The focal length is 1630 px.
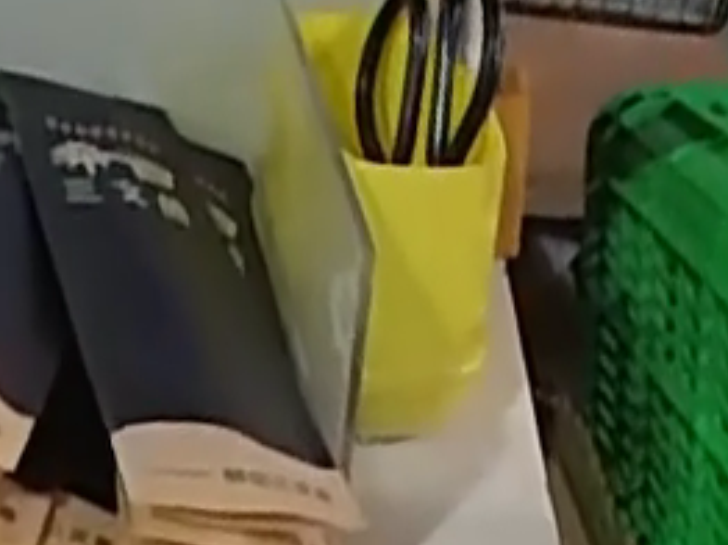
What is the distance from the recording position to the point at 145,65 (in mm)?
926

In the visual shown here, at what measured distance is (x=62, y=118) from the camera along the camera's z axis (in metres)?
0.62

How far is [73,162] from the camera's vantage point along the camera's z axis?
0.59m

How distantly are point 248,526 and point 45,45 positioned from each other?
500mm

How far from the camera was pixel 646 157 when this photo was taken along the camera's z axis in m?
0.92

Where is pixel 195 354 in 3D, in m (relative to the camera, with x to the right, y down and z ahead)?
(-0.060, 0.029, 0.584)

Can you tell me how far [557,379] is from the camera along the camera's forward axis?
3.300ft

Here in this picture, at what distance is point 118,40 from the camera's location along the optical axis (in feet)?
2.93

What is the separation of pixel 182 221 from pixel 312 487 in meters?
0.16

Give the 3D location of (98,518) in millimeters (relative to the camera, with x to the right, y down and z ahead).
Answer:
(-76, 70, 470)

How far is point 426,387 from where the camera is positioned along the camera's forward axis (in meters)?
0.58

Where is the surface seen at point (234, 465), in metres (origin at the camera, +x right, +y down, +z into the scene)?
(-0.036, 0.054, 0.464)

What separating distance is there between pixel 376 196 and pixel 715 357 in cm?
35.0

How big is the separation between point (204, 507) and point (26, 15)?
469 millimetres

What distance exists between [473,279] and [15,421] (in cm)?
17.6

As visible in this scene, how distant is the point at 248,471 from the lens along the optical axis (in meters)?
0.46

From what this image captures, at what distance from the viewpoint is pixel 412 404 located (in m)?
0.58
